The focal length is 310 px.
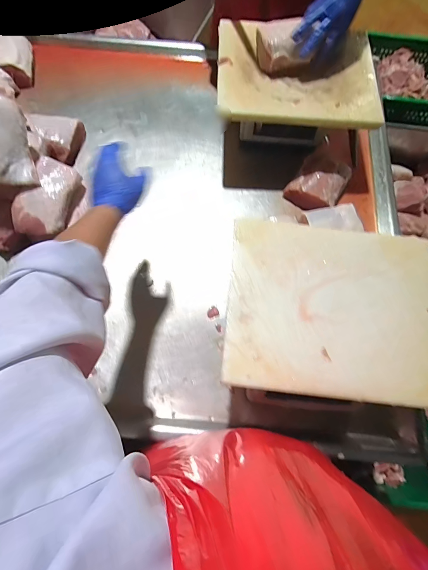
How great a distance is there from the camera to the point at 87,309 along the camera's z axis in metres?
0.353

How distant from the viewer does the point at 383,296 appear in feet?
1.761

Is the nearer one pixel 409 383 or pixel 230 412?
pixel 409 383

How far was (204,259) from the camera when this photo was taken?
75.6cm

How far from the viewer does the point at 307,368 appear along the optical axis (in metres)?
0.488

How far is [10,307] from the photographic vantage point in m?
0.273

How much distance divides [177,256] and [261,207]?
0.258 meters

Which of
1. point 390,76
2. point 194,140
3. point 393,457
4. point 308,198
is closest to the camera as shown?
point 393,457

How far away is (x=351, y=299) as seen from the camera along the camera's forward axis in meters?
0.534

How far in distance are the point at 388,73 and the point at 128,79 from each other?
93.5 cm

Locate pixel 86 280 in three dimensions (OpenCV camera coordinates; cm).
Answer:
(-14.7, -0.6, 35.6)

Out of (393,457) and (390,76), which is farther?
(390,76)

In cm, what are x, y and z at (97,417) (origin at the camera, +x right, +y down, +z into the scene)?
(-8.5, 9.6, 22.5)

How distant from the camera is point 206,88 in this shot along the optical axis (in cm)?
95.8

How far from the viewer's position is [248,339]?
0.500 metres

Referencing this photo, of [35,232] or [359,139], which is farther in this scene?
[359,139]

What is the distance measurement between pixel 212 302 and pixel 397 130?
1067 millimetres

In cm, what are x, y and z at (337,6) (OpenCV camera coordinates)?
(25.7, -58.0, 64.2)

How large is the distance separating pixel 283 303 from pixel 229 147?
0.547 m

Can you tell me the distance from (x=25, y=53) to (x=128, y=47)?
0.330 meters

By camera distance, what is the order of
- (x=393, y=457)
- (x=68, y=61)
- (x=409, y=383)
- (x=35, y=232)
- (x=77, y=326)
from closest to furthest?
(x=77, y=326) < (x=409, y=383) < (x=393, y=457) < (x=35, y=232) < (x=68, y=61)

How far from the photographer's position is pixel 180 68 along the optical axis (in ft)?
3.361
